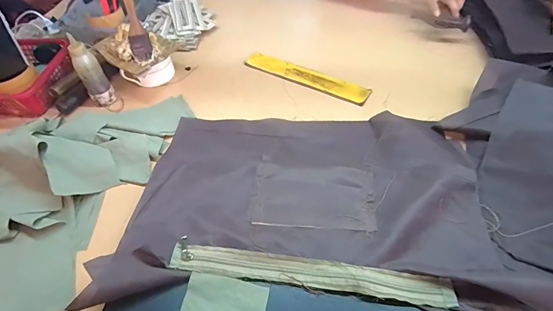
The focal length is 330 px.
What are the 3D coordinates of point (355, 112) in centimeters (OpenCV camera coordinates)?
(14.4, -7.8, 60.3)

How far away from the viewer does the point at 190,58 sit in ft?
2.44

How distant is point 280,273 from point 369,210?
146 millimetres

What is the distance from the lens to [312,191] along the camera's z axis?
47.3 cm

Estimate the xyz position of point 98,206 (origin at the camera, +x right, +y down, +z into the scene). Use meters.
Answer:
(-0.271, 0.078, 0.506)

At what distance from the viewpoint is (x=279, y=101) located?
0.64m

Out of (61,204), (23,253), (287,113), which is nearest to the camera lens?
(23,253)

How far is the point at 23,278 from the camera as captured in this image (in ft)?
1.42

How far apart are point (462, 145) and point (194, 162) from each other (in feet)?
1.41

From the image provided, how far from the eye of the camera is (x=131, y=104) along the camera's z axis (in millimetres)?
658

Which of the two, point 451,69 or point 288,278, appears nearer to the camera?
point 288,278

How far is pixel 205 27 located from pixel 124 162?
41.1cm

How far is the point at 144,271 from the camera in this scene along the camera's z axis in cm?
39.5

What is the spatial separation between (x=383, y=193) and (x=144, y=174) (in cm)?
37.4

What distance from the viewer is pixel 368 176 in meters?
0.48

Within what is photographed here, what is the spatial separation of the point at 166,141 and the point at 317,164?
26.7 centimetres

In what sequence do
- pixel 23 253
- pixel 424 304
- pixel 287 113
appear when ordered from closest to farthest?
1. pixel 424 304
2. pixel 23 253
3. pixel 287 113

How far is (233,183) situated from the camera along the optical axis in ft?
1.60

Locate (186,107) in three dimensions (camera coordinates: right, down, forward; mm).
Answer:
(-174, -93, 639)

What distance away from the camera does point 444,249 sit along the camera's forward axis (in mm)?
402

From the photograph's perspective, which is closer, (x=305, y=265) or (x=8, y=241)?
(x=305, y=265)

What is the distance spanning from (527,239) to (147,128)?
588 millimetres

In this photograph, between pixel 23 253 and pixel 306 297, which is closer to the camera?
pixel 306 297
